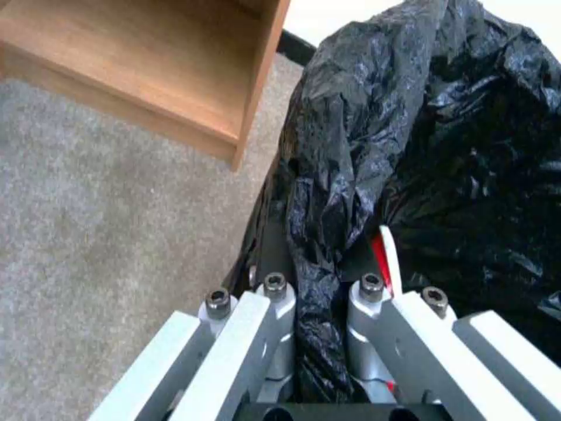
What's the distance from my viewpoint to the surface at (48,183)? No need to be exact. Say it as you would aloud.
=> forty-one centimetres
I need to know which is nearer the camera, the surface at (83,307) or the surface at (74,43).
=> the surface at (83,307)
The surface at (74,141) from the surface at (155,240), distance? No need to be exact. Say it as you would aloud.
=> eighteen centimetres
